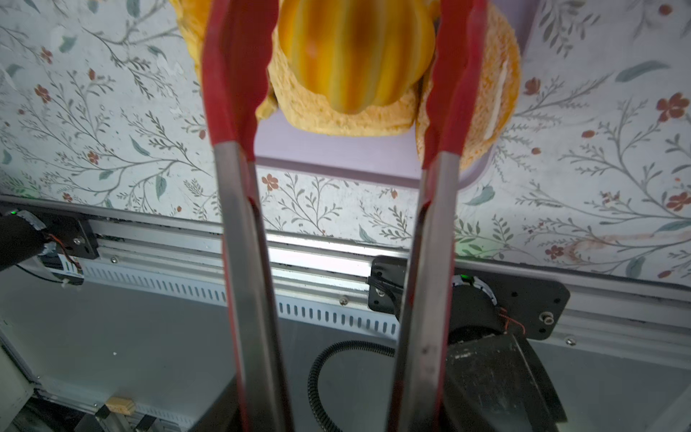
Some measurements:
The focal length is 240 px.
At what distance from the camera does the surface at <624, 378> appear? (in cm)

around 27.4 cm

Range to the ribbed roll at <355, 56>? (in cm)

around 12.3 cm

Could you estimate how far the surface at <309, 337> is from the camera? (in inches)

around 13.7 in

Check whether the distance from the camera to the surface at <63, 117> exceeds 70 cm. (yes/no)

no

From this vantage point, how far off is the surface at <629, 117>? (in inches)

around 7.3 in

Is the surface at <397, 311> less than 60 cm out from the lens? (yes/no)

yes

